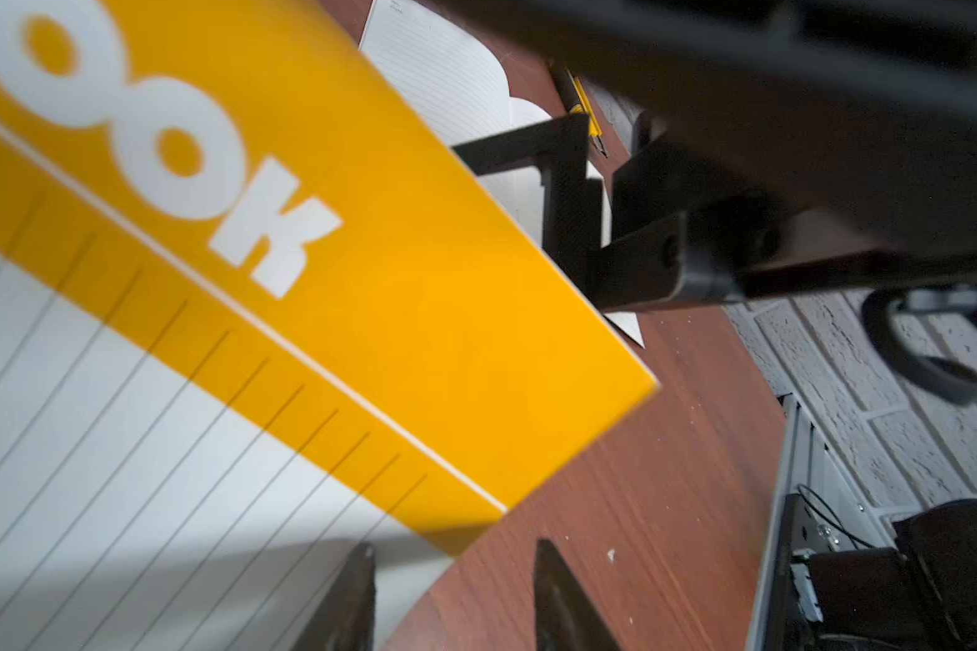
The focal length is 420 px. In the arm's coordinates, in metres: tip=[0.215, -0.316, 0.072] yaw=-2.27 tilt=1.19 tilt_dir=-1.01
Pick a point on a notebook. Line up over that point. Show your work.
Notebook: pixel (207, 370)
Spot straight below the gripper: (344, 580)
Gap right in the image ≈ -0.060 m
Gap up in the image ≈ 0.024 m
Image right, in the arm's axes = (cos(yaw), sin(yaw)) = (cos(-2.27), sin(-2.27)) = (-0.644, -0.765)
Image up, in the arm's axes = (-sin(yaw), cos(yaw)) = (0.765, -0.644)
Move = gap right · image right + gap up · image up = -0.060 · (-0.644, -0.765) + 0.024 · (0.765, -0.644) = (0.057, 0.030) m
Goal = tip + move = (0.215, -0.316) + (0.057, 0.030) = (0.272, -0.286) m
Distance to move = √(0.057² + 0.030²) = 0.064 m
Lined up already (within 0.02 m)? 0.064 ≥ 0.02, so no
